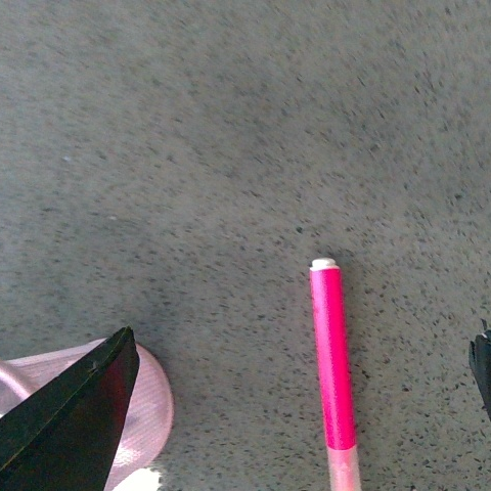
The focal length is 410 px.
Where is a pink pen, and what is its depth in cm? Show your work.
Position in the image: (324, 271)
Edges: (320, 376), (349, 373)
Apparent size = √((349 − 320)² + (376 − 373)²) = 29 px
Physical size ≈ 1.5 cm
Distance = focal length × physical size / apparent size = 410 × 1.5 / 29 = 21.2 cm
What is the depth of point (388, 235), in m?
0.22
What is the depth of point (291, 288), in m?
0.23
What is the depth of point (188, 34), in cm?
27.0
